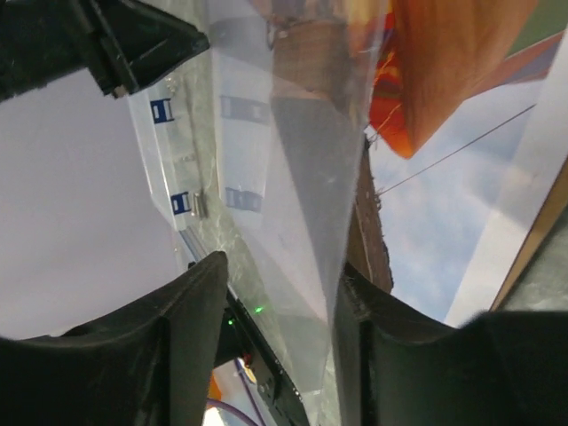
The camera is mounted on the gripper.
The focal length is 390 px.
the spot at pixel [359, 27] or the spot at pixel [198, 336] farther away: the spot at pixel [359, 27]
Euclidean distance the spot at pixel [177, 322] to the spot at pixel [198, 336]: 2 cm
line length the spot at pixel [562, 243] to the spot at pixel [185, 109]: 42 cm
